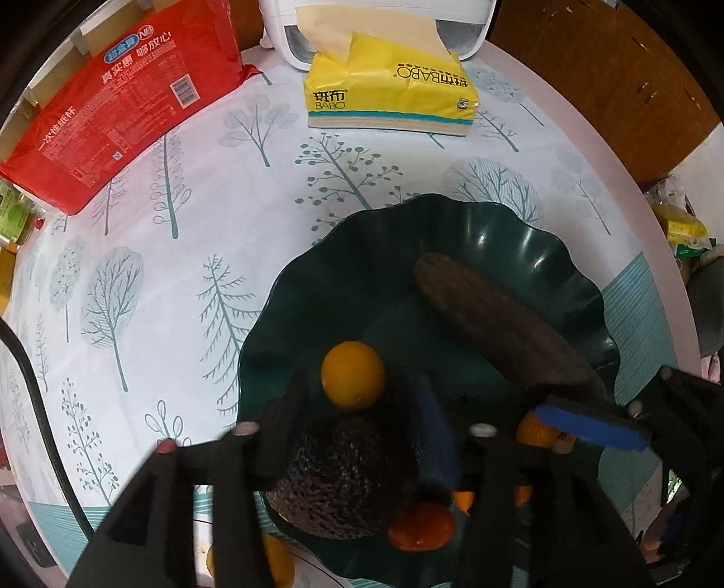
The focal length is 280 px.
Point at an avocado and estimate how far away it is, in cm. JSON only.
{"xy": [350, 476], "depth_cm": 8.4}
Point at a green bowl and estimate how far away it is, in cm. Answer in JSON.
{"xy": [353, 288], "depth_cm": 15.1}
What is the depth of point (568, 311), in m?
0.14
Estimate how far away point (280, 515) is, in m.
0.11
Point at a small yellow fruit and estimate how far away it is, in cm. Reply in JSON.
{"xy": [353, 370], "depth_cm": 11.7}
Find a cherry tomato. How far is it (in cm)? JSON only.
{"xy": [426, 527], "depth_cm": 10.4}
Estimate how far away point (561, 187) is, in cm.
18.8
